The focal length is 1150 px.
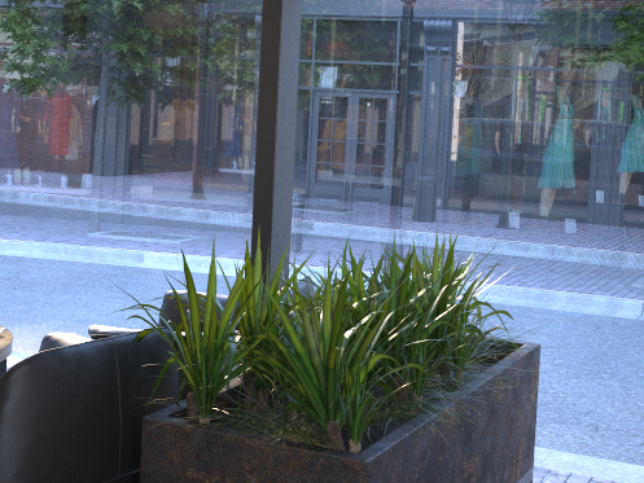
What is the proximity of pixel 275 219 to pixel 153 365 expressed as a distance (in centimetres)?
172

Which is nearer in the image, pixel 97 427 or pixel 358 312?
pixel 97 427

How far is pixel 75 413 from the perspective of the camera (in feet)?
10.8

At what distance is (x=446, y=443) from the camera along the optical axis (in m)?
3.66

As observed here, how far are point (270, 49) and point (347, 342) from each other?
1.97 m

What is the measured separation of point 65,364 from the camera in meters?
3.26

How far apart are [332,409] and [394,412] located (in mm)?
491

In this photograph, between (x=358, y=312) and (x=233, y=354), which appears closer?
(x=233, y=354)

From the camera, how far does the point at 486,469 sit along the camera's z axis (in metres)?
4.12

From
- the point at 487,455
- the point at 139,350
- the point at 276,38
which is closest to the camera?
the point at 139,350

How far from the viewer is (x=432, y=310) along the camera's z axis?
387cm

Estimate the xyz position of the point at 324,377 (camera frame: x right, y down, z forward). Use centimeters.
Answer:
(1, 37, 320)

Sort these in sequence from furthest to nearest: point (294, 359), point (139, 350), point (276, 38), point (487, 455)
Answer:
point (276, 38) → point (487, 455) → point (139, 350) → point (294, 359)

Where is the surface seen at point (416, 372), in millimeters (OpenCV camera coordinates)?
(300, 416, 3729)

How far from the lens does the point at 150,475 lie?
3.34 metres

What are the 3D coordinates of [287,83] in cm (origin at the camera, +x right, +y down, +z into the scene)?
(-16, -71, 516)

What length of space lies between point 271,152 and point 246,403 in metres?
1.90

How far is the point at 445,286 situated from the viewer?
3922 millimetres

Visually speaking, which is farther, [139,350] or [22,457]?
[139,350]

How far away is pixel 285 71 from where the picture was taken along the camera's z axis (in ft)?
16.8

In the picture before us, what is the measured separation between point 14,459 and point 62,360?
0.97 feet

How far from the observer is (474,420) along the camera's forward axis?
12.9ft

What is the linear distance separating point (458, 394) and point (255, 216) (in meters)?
1.68
